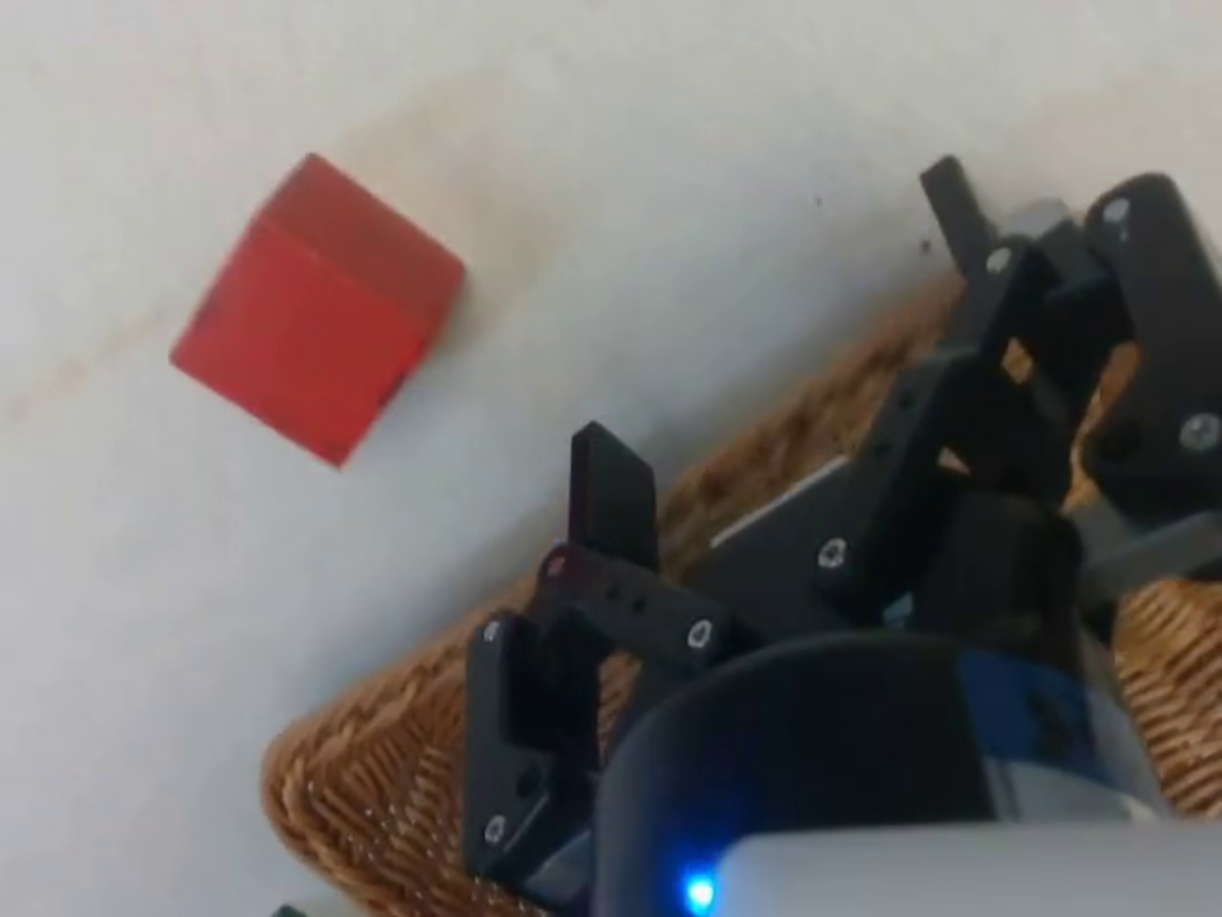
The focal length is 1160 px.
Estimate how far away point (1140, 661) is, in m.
0.367
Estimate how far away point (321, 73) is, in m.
0.298
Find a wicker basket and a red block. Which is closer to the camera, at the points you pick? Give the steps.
Wicker basket: at (363, 778), depth ≈ 36.6 cm
Red block: at (333, 295), depth ≈ 27.5 cm
Depths: 27.5 < 36.6
Closer to the camera: red block
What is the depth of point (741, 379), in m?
0.338
